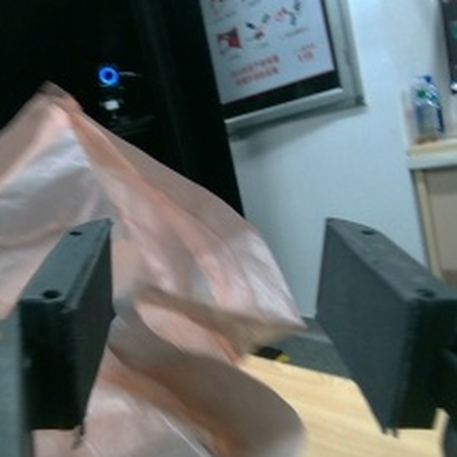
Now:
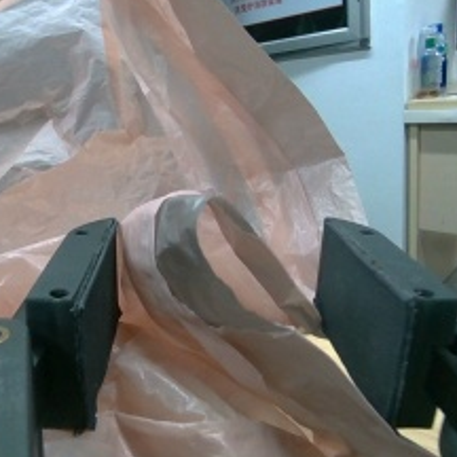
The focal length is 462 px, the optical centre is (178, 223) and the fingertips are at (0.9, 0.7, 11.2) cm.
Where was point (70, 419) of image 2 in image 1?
[62, 422]
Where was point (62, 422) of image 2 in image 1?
[54, 423]
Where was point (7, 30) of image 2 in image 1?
[32, 178]
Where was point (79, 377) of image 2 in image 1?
[71, 379]
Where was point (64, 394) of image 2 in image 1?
[56, 397]
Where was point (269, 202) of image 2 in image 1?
[214, 272]
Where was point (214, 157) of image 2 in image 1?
[169, 247]
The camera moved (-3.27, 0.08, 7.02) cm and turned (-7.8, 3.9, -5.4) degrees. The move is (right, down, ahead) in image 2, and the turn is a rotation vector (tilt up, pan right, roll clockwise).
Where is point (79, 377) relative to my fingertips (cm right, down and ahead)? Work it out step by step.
In image 1: (71, 379)
Lens distortion: small
With the camera's turn undone = (71, 379) rotated by (7.8, -3.9, 5.4) degrees = (30, 302)
Disparity in y = 302 - 377 = -75 px
Pixels from centre = 302 - 223 = 79 px
Depth = (focal length * move down - pixels from centre * move ahead) / disparity = (462 * 0.08 - 79 * 7.02) / (-75) = (36.96 - 554.58) / (-75) = -517.62 / (-75) = 6.9 cm
Right of the camera = (x - centre x) * depth / focal length = (79 - 178) * 6.9 / 462 = -1.5 cm
Down from the camera = (y - centre y) * depth / focal length = (377 - 223) * 6.9 / 462 = 2.3 cm
Offset = (right, down, depth) - fingertips = (-1.5, 2.3, 6.9) - (0.9, 0.7, 11.2) = (-2.4, 1.6, -4.3) cm
Between the fingers? maybe
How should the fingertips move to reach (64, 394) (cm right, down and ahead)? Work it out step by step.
In image 1: (56, 397)
Lens distortion: small
With the camera's turn undone = (56, 397) rotated by (7.8, -3.9, 5.4) degrees = (14, 318)
Disparity in y = 318 - 394 = -76 px
Pixels from centre = 318 - 223 = 95 px
Depth = (focal length * move down - pixels from centre * move ahead) / disparity = (462 * 0.08 - 95 * 7.02) / (-76) = (36.96 - 666.9) / (-76) = -629.94 / (-76) = 8.3 cm
Right of the camera = (x - centre x) * depth / focal length = (64 - 178) * 8.3 / 462 = -2.0 cm
Down from the camera = (y - centre y) * depth / focal length = (394 - 223) * 8.3 / 462 = 3.1 cm
Offset = (right, down, depth) - fingertips = (-2.0, 3.1, 8.3) - (0.9, 0.7, 11.2) = (-2.9, 2.4, -2.9) cm
Between the fingers? maybe
